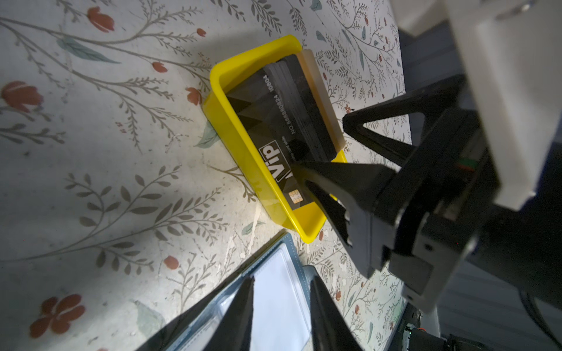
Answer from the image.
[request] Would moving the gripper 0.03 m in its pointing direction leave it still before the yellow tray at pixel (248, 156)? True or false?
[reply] true
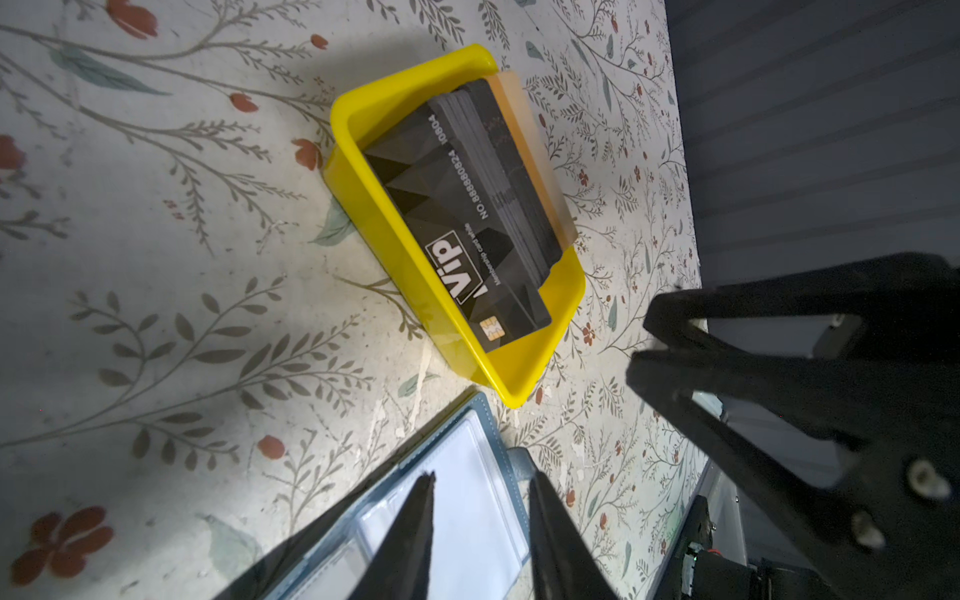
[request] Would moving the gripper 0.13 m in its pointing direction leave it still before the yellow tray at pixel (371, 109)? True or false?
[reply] false
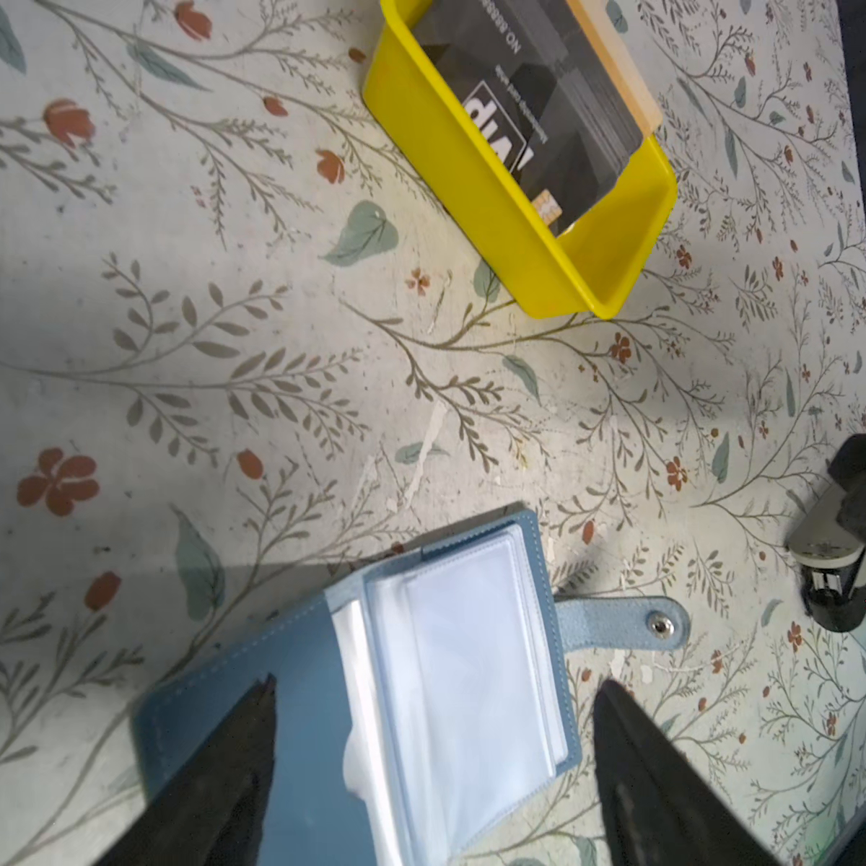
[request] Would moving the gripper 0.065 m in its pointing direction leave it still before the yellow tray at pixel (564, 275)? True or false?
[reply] true
